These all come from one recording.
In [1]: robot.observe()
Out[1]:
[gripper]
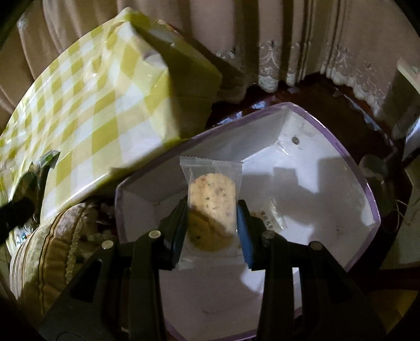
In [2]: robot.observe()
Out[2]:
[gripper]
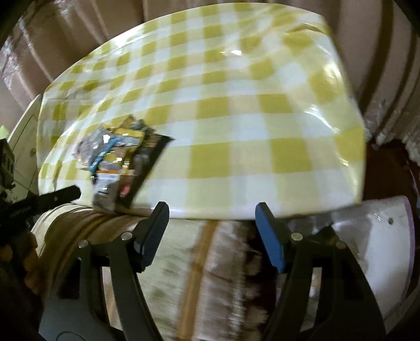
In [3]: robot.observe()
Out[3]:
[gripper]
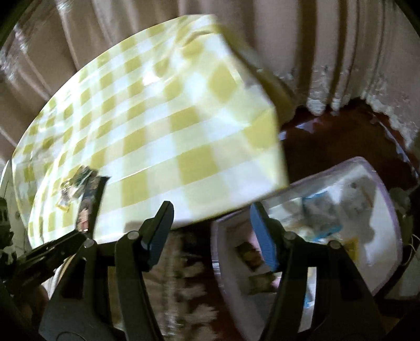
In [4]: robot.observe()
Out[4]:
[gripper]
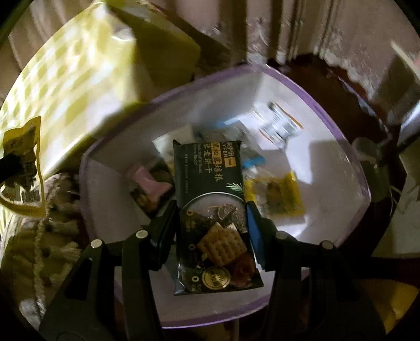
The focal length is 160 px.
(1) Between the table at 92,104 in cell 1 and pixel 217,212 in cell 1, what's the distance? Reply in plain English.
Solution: The estimated distance from pixel 217,212 in cell 1 to the table at 92,104 in cell 1 is 0.361 m.
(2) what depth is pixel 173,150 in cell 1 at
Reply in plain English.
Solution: Along the camera's viewing axis, pixel 173,150 in cell 1 is 0.207 m out.
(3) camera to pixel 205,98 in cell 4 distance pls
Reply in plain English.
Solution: The estimated depth of pixel 205,98 in cell 4 from the camera is 0.220 m.
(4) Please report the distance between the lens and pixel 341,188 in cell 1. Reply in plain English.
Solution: Pixel 341,188 in cell 1 appears at a camera distance of 0.200 m.
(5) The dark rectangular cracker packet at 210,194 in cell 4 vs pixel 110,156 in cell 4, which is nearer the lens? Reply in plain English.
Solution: Looking at the dark rectangular cracker packet at 210,194 in cell 4 and pixel 110,156 in cell 4, what sits nearer the lens is the dark rectangular cracker packet at 210,194 in cell 4.
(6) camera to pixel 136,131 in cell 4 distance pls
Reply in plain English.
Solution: Seen from the camera, pixel 136,131 in cell 4 lies at a depth of 0.207 m.
